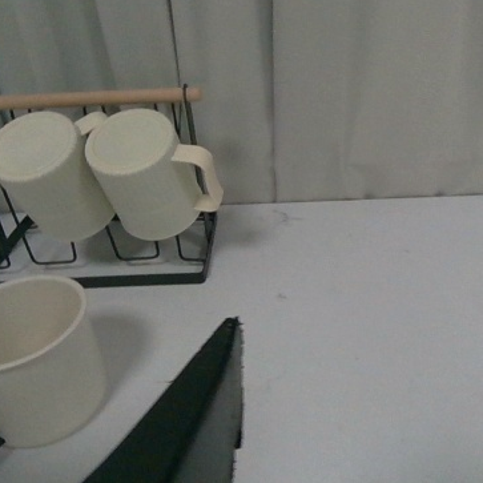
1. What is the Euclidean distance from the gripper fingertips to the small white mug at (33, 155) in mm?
The small white mug at (33, 155) lies roughly 401 millimeters from the fingertips.
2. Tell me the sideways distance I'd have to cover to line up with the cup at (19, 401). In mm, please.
Centering the tool tip on the cup at (19, 401) calls for a sideways translation of 189 millimeters to the left.
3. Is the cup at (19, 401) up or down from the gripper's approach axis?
In the end effector's frame, pointing straight at the cup at (19, 401) requires the gripper to move down.
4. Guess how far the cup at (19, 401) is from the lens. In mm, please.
From where the picture was taken, the cup at (19, 401) is about 334 millimeters away.
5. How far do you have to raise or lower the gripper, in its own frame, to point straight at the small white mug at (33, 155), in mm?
The TCP, moving up or down in the gripper's own frame to center on the small white mug at (33, 155), needs to go 109 millimeters down.
